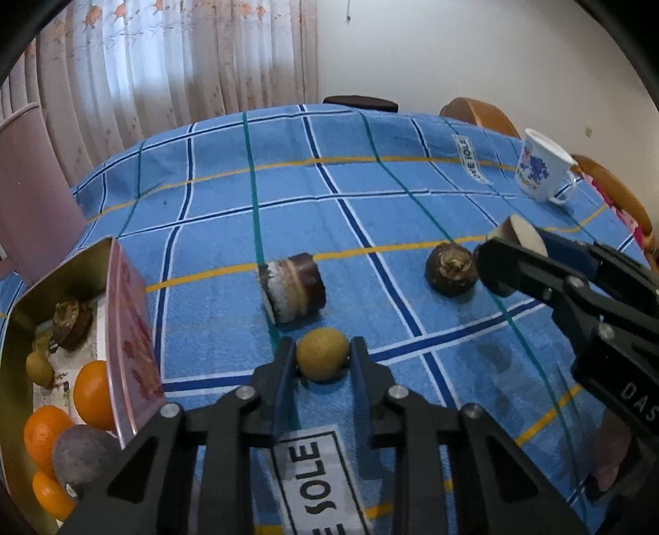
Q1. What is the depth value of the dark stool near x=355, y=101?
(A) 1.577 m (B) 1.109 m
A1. (A)

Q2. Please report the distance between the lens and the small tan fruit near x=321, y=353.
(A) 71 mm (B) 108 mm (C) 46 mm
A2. (B)

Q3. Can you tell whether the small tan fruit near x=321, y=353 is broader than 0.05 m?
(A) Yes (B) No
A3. (B)

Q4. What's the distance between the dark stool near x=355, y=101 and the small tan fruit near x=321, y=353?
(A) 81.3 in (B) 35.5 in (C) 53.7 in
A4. (A)

